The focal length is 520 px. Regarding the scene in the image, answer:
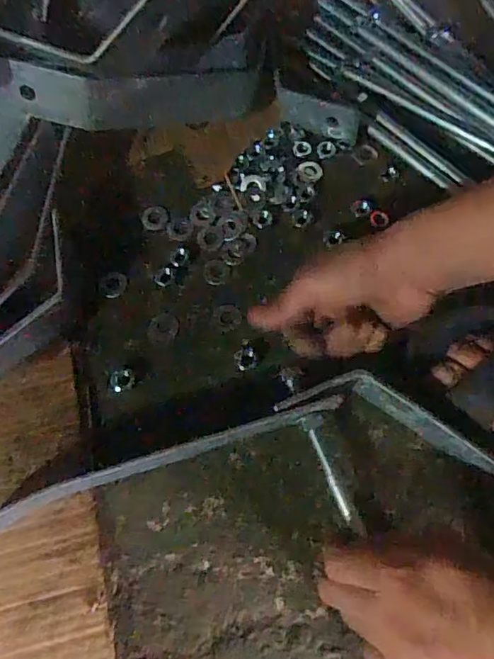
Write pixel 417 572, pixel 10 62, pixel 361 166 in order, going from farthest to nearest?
pixel 361 166, pixel 10 62, pixel 417 572

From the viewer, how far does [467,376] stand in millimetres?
414

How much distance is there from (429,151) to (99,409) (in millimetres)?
399

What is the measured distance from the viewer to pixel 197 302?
0.464 m

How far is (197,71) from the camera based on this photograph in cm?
46.4

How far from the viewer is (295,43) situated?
53.1 cm

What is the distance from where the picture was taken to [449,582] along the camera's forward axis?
1.069 feet

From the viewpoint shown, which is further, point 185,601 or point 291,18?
point 291,18

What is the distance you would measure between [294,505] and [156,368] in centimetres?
16.0

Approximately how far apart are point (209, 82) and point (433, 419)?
0.354 metres

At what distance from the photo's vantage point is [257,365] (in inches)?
17.30

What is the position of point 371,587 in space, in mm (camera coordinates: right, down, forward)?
(82, 168, 338)

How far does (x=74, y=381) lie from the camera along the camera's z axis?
0.430m

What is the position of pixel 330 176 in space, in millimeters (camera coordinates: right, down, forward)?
(84, -152, 516)

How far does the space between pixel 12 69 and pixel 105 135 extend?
8.9 cm

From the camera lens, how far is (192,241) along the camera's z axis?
485 mm

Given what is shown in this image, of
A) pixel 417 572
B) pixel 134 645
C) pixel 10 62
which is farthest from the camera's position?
pixel 10 62

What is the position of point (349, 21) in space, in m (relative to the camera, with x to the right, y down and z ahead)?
(0.109, -0.329, 0.552)

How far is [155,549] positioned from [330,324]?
21.7 centimetres

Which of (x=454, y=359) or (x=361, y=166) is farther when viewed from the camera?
(x=361, y=166)

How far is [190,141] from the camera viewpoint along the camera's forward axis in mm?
502

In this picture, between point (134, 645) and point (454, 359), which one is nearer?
point (134, 645)

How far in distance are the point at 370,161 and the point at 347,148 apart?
2.7 centimetres
